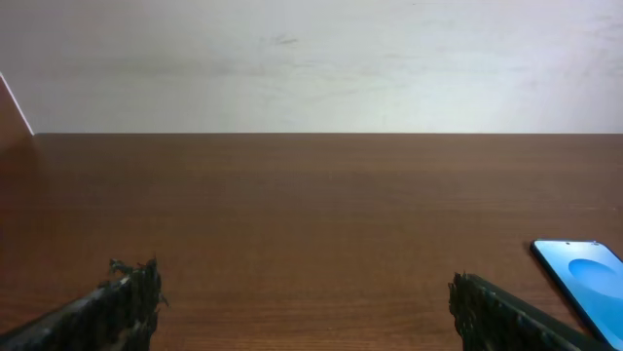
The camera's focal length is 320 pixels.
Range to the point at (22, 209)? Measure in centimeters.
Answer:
about 41.3 cm
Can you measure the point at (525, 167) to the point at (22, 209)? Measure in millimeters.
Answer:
about 735 mm
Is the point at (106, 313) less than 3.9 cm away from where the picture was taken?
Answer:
no
